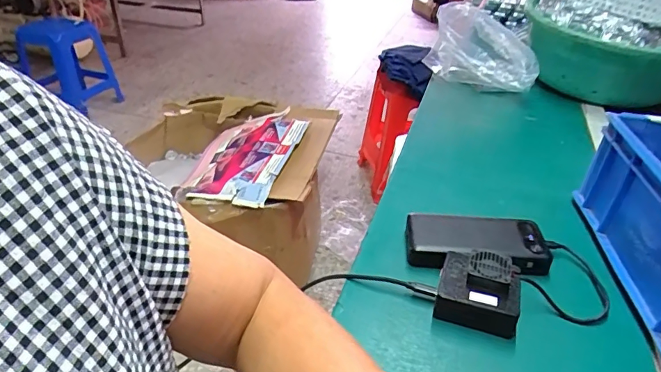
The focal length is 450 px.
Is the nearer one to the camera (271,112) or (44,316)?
(44,316)

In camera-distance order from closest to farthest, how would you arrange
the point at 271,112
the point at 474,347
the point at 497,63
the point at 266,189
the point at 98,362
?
the point at 98,362
the point at 474,347
the point at 497,63
the point at 266,189
the point at 271,112

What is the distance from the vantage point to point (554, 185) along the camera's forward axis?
661mm

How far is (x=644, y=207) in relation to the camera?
48.3 centimetres

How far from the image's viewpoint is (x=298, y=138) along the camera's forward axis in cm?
140.4

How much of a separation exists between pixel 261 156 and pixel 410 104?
0.63m

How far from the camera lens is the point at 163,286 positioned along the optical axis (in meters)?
0.26

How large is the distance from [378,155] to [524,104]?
35.84 inches

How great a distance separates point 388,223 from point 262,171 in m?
0.76

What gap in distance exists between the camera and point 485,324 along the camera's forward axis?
440 millimetres

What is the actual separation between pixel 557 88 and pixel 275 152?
2.511 ft

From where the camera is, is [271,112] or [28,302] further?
[271,112]

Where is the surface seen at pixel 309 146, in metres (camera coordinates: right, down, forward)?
(-0.063, -0.120, 1.382)

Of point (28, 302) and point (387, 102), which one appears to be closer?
point (28, 302)

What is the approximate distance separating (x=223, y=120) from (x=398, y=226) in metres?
1.20

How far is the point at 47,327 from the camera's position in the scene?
0.19 m

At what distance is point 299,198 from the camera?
120.7 cm

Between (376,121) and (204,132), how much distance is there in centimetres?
75.0

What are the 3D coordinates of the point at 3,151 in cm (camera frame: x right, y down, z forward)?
(-13.7, -1.4, 19.0)

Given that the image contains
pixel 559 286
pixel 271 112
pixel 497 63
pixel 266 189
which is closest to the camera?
pixel 559 286

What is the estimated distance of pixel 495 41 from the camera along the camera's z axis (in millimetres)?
931

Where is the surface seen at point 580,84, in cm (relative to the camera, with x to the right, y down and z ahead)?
(51.3, -20.8, 93.1)

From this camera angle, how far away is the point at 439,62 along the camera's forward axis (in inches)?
41.83
